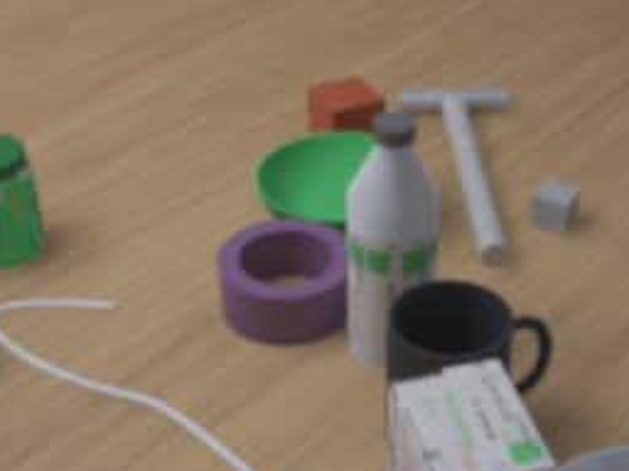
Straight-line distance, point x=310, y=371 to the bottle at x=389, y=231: 141 mm.
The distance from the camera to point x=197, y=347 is 951 mm.
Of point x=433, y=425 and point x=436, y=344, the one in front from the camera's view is point x=433, y=425.
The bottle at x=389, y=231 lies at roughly 848 mm from the camera.
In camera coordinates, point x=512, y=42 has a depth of 1387 mm.
